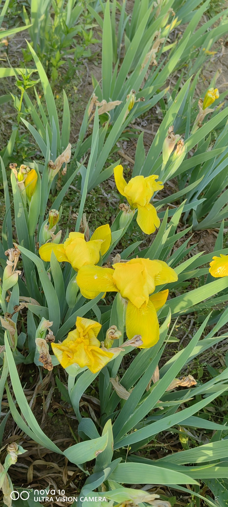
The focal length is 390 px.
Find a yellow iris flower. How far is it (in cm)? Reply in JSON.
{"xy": [132, 291], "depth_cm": 34.9}
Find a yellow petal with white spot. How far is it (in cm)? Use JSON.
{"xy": [142, 323], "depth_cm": 36.0}
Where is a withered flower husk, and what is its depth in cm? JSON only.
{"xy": [44, 354], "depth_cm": 38.6}
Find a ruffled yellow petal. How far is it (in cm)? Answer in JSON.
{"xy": [83, 347], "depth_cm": 32.3}
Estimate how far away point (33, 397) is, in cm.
52.0
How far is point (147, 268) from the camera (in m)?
0.350
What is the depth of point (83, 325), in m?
0.333
